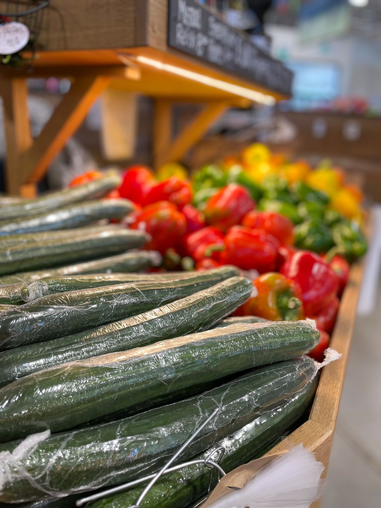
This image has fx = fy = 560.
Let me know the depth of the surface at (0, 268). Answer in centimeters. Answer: 61.1 cm.
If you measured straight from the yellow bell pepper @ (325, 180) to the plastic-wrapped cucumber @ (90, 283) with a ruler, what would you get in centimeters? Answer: 98.9 cm.
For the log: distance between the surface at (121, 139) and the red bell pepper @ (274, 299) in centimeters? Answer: 75.7 cm.
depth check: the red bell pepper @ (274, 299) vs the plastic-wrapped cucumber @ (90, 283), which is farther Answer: The red bell pepper.
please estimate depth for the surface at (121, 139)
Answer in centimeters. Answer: 130.8 cm.
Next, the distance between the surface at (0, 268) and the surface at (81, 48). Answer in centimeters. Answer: 28.6 cm.
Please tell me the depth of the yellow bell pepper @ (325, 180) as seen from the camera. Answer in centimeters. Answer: 143.4 cm.
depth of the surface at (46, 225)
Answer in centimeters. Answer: 72.6 cm.
